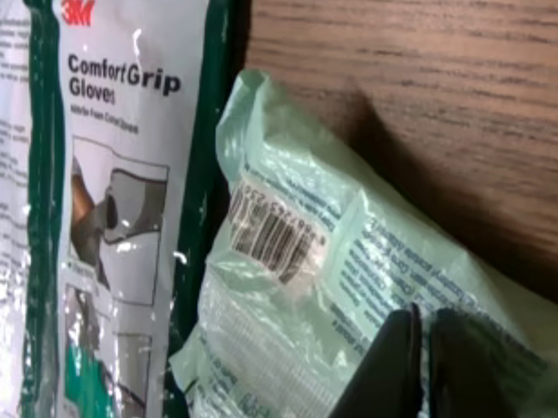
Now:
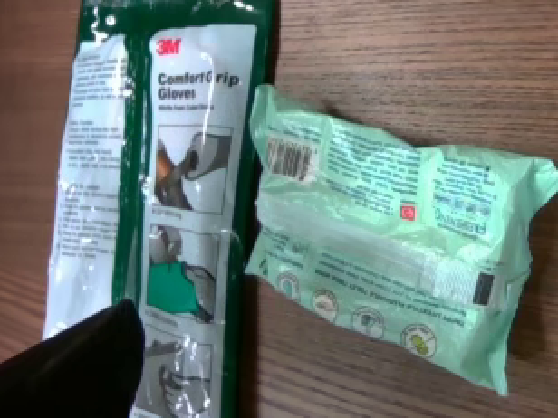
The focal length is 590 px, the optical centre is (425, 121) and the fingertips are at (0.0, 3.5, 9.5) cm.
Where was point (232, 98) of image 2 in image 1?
[170, 115]
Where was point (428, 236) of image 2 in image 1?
out of view
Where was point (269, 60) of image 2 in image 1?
[231, 52]
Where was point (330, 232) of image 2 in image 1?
[313, 407]
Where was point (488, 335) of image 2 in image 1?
out of view
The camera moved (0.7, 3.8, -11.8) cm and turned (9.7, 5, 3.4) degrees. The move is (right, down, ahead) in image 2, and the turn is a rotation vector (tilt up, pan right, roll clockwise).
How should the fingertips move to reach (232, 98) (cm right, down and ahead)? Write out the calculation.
In image 1: (170, 115)
Lens distortion: small
Corrected for the turn = (170, 115) rotated by (-9.7, -5, -3.4) degrees = (105, 235)
Parallax in y = 235 − 98 = 137 px
Pixels from centre = 235 − 121 = 114 px
Depth = (focal length × move down − pixels from centre × move ahead) / parallax = (590 × 3.8 − 114 × (-11.8)) / 137 = (2242 − (-1345.2)) / 137 = 3587.2 / 137 = 26.2 cm
Right of the camera = (x − centre x) × depth / focal length = (232 − 425) × 26.2 / 590 = -8.6 cm
Down from the camera = (y − centre y) × depth / focal length = (98 − 121) × 26.2 / 590 = -1.0 cm
Offset = (right, down, depth) − fingertips = (-8.6, -1.0, 26.2) − (0.0, 3.5, 9.5) = (-8.6, -4.5, 16.7) cm
If I closed now, would that point be between the fingertips? no
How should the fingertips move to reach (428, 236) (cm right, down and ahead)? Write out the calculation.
In image 1: out of view, so can't triangulate
Estimated depth ≈ 19.9 cm
Right of the camera = (x − centre x) × depth / focal length = (428 − 425) × 19.9 / 590 = 0.1 cm
Down from the camera = (y − centre y) × depth / focal length = (236 − 121) × 19.9 / 590 = 3.9 cm
Offset = (right, down, depth) − fingertips = (0.1, 3.9, 19.9) − (0.0, 3.5, 9.5) = (0.1, 0.4, 10.4) cm
If I closed now, would that point be between the fingertips? no
